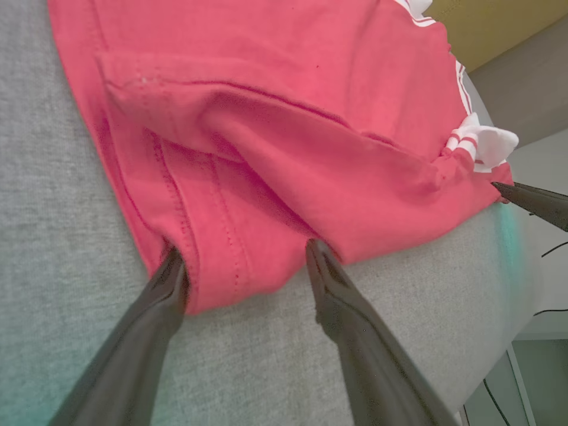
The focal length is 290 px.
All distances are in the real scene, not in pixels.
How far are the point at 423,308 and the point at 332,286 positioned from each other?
14.9 cm

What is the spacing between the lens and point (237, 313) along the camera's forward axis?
107mm

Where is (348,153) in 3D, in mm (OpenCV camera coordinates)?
(29, -27, 139)

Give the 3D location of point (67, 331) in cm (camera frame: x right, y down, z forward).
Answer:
(-6.0, 3.3, 7.1)

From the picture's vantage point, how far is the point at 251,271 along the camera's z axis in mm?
99

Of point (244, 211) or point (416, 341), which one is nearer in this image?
point (244, 211)

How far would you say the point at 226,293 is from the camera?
0.094 metres

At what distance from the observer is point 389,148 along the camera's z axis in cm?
15.6

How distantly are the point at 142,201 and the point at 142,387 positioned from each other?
0.054 metres

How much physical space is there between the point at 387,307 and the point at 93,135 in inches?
6.68

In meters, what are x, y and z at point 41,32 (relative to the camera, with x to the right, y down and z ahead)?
(-0.080, -0.060, 0.086)

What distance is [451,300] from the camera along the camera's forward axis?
0.768 feet

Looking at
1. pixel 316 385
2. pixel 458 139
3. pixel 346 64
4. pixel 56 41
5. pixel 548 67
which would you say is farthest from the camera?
pixel 548 67

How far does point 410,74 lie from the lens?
0.236m

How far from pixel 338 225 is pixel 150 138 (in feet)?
0.263

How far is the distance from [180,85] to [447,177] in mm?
195

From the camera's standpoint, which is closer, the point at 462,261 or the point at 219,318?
the point at 219,318

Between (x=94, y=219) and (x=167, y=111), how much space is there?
4.0cm

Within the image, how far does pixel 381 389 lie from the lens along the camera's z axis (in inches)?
2.34

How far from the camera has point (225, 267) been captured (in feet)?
0.306

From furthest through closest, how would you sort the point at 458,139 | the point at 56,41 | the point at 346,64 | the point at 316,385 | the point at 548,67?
the point at 548,67
the point at 458,139
the point at 346,64
the point at 316,385
the point at 56,41

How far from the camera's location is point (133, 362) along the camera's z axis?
2.28 inches
